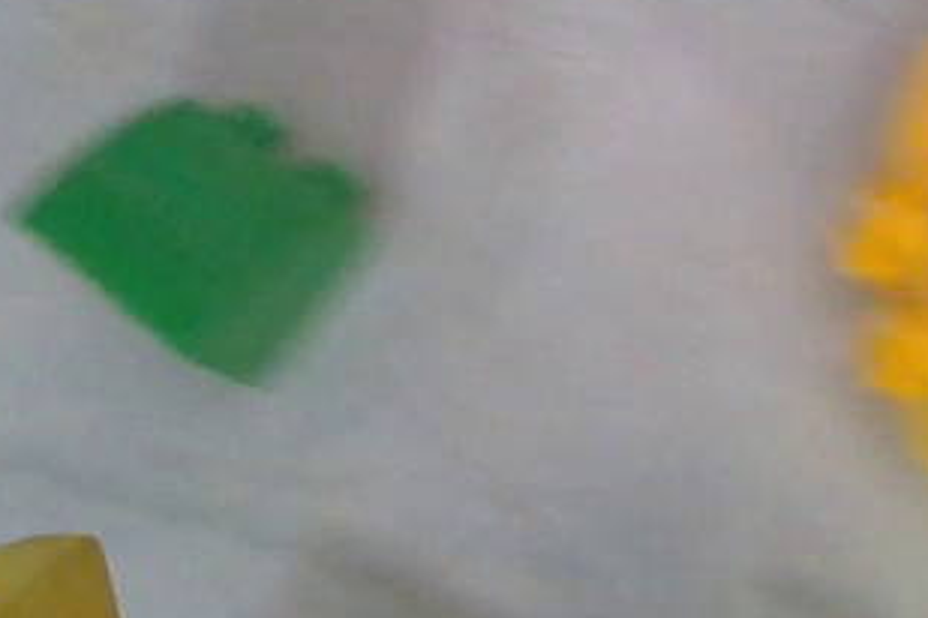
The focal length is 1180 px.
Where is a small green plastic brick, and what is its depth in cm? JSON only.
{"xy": [193, 232], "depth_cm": 15.5}
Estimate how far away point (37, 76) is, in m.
0.193
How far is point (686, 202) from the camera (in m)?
0.178
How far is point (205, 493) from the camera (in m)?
0.170
